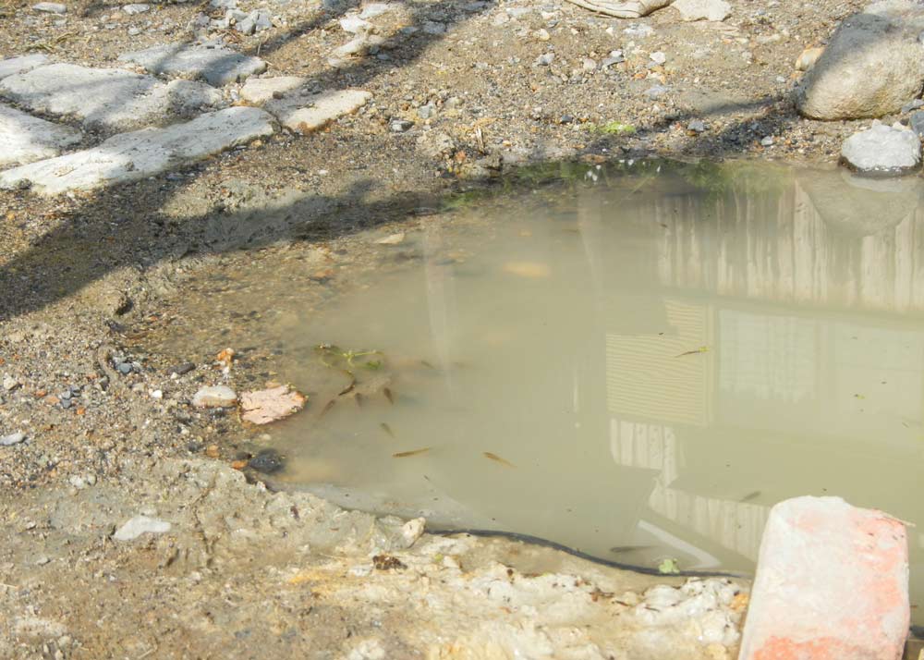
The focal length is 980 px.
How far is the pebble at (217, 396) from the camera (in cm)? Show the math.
Edges: (192, 398), (237, 397)
True size ≈ 16.1 cm
Size in pixels = √((237 - 192)² + (398 - 397)²) = 45 px
Distance = focal length · true size / size in pixels = 980 · 16.1 / 45 = 350.6 cm
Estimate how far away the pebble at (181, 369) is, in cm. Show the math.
Edges: (168, 373), (195, 364)
True size ≈ 10.8 cm
Size in pixels = √((195 - 168)² + (373 - 364)²) = 28 px
Distance = focal length · true size / size in pixels = 980 · 10.8 / 28 = 378.0 cm
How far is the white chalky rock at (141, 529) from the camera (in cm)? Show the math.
Edges: (111, 537), (171, 524)
True size ≈ 17.5 cm
Size in pixels = √((171 - 111)² + (537 - 524)²) = 61 px
Distance = focal length · true size / size in pixels = 980 · 17.5 / 61 = 281.1 cm
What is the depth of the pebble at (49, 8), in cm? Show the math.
Edges: (32, 6), (66, 9)
True size ≈ 27.5 cm
Size in pixels = √((66 - 32)² + (9 - 6)²) = 34 px
Distance = focal length · true size / size in pixels = 980 · 27.5 / 34 = 792.6 cm
